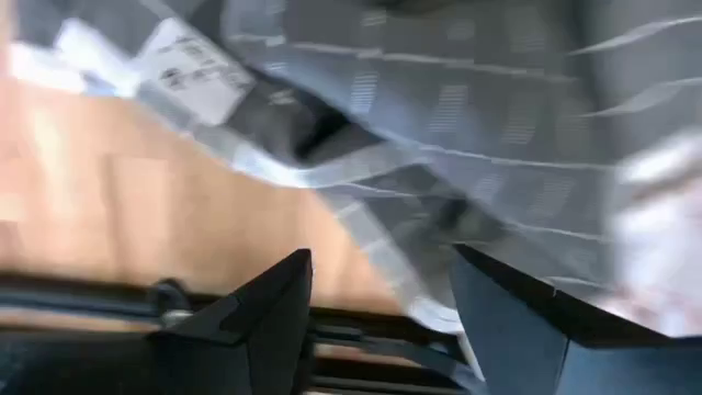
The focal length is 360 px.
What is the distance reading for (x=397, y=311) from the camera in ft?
0.945

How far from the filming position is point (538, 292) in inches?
2.96

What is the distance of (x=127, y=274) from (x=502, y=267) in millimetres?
288

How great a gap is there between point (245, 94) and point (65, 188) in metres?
0.163

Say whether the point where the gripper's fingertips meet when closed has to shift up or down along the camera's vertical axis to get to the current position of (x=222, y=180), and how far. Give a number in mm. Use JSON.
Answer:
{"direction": "up", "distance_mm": 34}

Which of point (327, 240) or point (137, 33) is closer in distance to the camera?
point (137, 33)

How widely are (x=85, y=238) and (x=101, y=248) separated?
0.043ft

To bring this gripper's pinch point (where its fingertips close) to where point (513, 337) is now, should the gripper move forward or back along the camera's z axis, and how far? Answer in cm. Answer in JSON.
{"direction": "back", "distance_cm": 3.7}

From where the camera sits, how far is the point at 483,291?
3.33 inches

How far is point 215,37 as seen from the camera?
0.612 feet

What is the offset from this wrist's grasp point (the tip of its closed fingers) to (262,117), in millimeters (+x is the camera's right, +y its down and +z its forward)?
(-59, -64, 81)

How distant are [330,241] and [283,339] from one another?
7.56 inches

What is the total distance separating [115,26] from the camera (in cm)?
17.3

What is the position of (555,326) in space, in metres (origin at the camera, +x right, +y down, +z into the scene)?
(0.035, 0.022, 0.061)

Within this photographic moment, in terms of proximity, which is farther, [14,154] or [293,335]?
[14,154]

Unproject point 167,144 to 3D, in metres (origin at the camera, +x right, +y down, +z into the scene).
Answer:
(-0.126, -0.038, 0.238)

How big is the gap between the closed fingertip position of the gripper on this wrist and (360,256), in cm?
16.2

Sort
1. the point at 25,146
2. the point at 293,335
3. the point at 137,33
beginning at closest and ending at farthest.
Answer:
the point at 293,335 < the point at 137,33 < the point at 25,146

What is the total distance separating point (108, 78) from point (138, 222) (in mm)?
116

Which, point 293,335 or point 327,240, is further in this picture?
point 327,240

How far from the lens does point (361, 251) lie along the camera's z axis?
268 mm

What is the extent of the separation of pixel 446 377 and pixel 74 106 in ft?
1.087

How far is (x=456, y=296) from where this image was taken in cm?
10.1

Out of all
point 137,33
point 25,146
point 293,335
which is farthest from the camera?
point 25,146

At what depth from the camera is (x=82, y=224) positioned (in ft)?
0.854

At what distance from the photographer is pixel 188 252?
269 mm

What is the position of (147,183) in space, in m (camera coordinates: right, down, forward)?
(-0.145, -0.012, 0.248)
